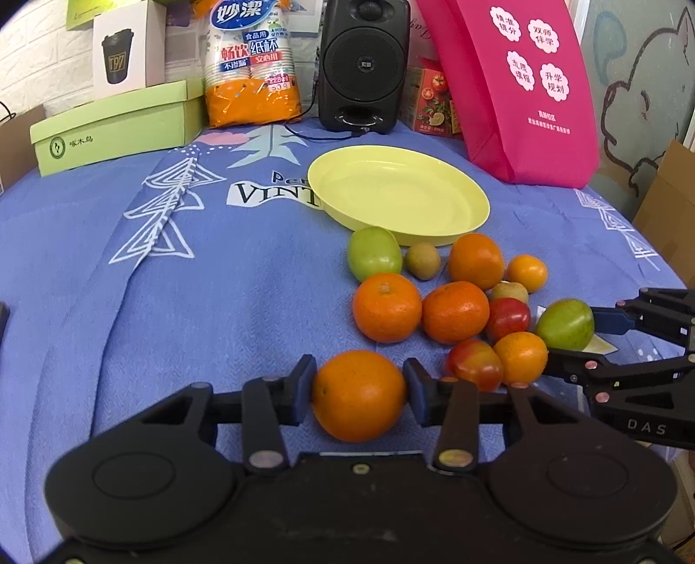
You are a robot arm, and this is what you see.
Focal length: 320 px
Prompt: For the blue printed cloth at (130,304) and point (603,241), which is farther from the camera?
Response: Probably point (603,241).

Prompt: Answer this for the image: point (321,100) closer to the camera than the orange at (359,395)? Answer yes or no.
Response: no

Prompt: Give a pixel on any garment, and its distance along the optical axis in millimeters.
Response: I don't see the garment anywhere in the frame.

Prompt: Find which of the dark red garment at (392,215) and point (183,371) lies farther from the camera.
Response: I can't see the dark red garment here.

Prompt: Any black speaker in view? Answer yes or no.
Response: yes

Prompt: Can you tell how far point (185,400) is from the camera? A rough figure will do.
Response: Point (185,400) sits about 85 mm away.

Prompt: How far is it from the pale yellow plate at (400,191) over to point (205,94)? A rough figure will do.
Response: Just about 336 mm.

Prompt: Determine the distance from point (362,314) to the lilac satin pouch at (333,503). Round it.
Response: I don't see a lilac satin pouch.

